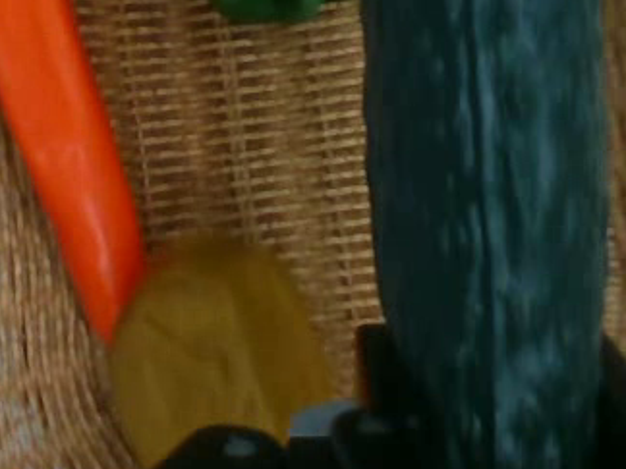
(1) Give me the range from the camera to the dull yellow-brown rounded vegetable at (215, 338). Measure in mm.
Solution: Looks like 333 millimeters.
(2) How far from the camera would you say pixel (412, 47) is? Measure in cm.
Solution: About 14.0 centimeters from the camera.
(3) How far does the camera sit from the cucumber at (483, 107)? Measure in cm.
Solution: The cucumber at (483, 107) sits about 13.7 centimeters away.
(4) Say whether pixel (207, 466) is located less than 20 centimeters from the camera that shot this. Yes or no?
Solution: yes
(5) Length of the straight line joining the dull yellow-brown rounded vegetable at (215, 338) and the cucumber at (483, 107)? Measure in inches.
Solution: Just about 8.1 inches.
